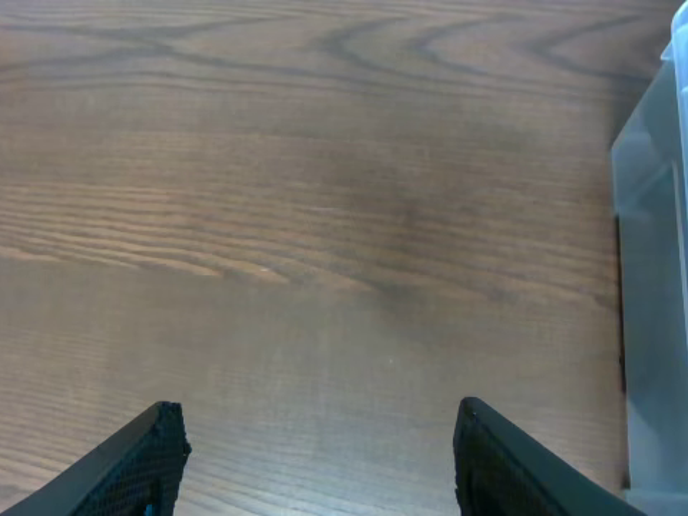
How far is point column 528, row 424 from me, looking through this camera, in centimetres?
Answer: approximately 34.7 centimeters
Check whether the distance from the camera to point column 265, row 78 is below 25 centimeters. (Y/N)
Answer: N
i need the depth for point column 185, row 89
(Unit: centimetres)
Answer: approximately 46.4 centimeters
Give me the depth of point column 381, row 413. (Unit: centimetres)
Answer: approximately 35.4 centimeters
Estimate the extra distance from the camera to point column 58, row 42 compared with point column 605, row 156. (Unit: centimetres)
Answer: approximately 8.7 centimeters
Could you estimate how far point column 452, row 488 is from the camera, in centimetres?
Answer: approximately 33.6 centimeters
